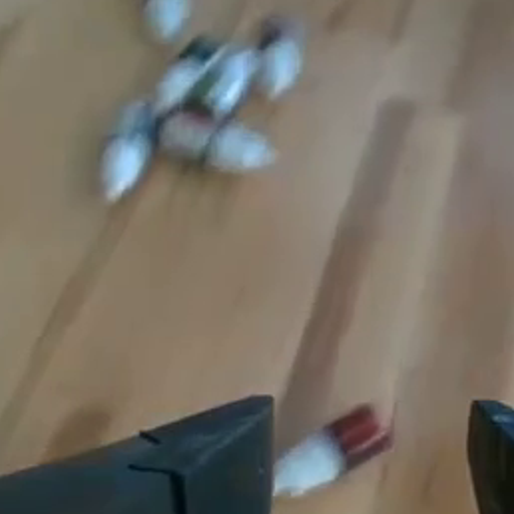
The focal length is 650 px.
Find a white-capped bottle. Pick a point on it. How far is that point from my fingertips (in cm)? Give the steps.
Where the fingertips would meet: pixel (382, 422), depth ≈ 10.9 cm
White-capped bottle: pixel (208, 140), depth ≈ 28.8 cm
Forward = object depth − fingertip depth = 28.8 − 10.9 = 17.9 cm
Right of the fingertips ≈ -6.0 cm
Down from the fingertips ≈ -9.5 cm
Distance = √(forward² + right² + down²) = √(17.9² + (-6.0)² + (-9.5)²) = 21.1 cm
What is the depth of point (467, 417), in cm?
25.4
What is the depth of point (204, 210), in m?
0.288
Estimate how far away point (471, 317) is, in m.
0.277
